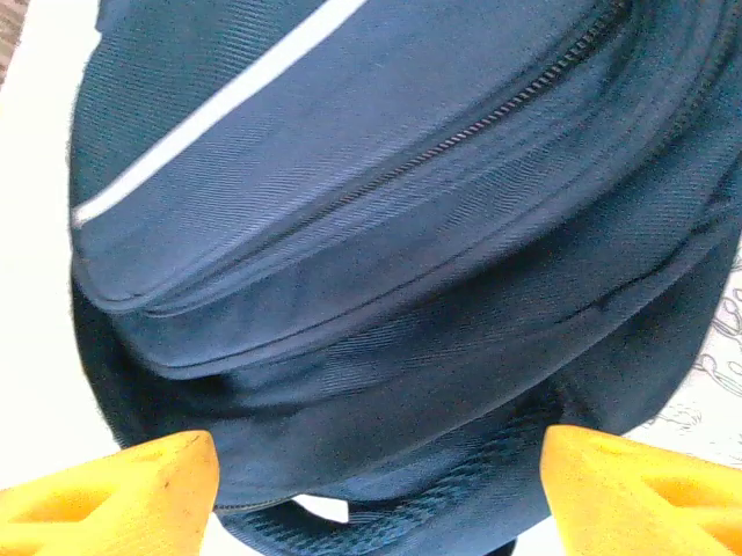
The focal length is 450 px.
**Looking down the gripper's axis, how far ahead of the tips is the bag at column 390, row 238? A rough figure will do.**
2 inches

